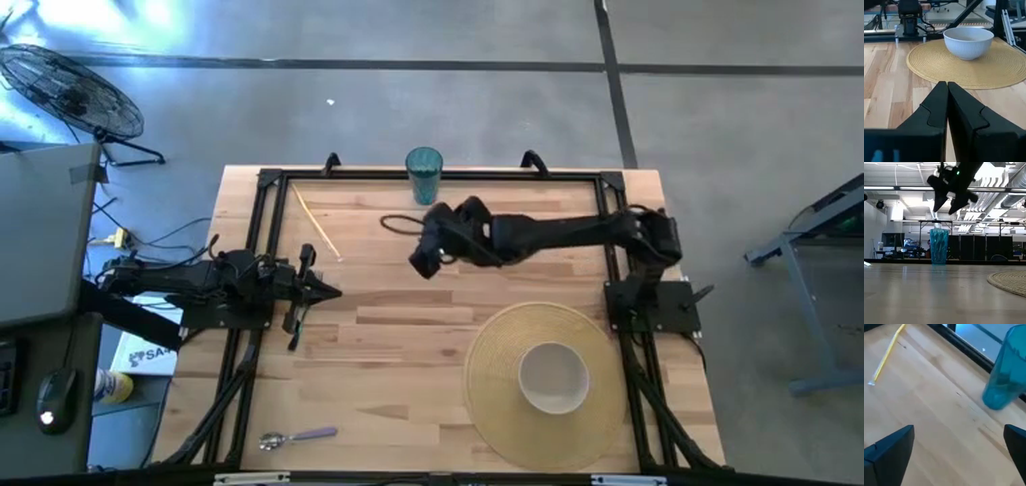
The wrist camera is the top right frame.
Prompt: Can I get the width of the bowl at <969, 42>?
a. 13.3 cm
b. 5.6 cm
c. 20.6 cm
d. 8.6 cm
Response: a. 13.3 cm

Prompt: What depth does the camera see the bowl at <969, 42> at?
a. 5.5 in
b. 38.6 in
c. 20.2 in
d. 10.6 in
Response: c. 20.2 in

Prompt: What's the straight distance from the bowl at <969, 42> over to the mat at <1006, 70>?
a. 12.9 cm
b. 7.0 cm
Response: a. 12.9 cm

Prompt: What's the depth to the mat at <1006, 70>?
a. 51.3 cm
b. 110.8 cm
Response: a. 51.3 cm

